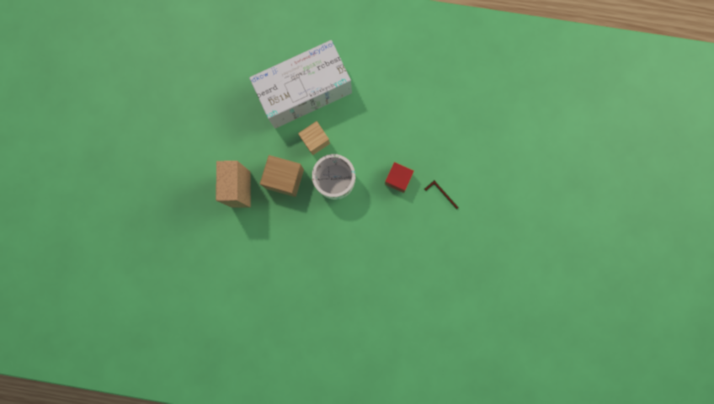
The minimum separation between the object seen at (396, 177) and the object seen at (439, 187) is 2 cm.
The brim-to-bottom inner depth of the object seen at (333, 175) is 5 cm.
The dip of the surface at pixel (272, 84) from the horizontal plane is 0 deg.
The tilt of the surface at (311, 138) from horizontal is 0 deg.
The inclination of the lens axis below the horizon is 84 deg.
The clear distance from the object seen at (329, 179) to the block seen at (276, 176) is 2 cm.
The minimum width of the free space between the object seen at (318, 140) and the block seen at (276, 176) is 2 cm.
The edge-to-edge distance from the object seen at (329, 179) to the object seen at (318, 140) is 2 cm.
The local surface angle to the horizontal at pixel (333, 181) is 0 deg.
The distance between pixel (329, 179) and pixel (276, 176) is 7 cm.
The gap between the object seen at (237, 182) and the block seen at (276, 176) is 2 cm.
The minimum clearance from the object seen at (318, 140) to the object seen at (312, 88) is 2 cm.
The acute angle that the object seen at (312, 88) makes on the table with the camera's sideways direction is 25 deg.
